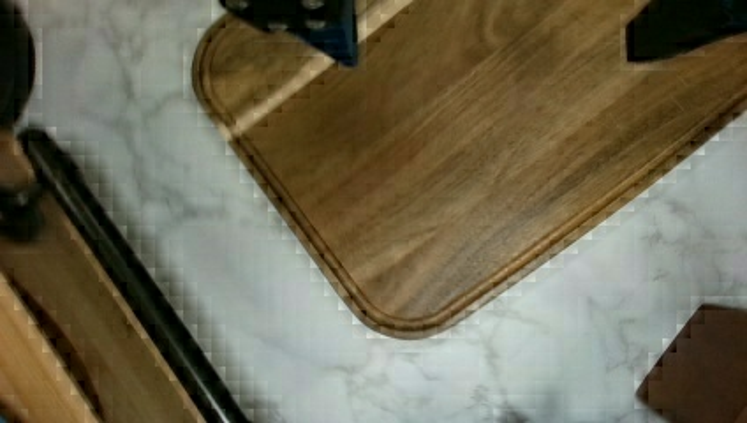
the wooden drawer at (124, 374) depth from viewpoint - 14.4 in.
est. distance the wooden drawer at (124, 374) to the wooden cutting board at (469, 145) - 11.6 in.
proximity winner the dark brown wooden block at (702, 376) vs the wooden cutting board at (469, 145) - The dark brown wooden block.
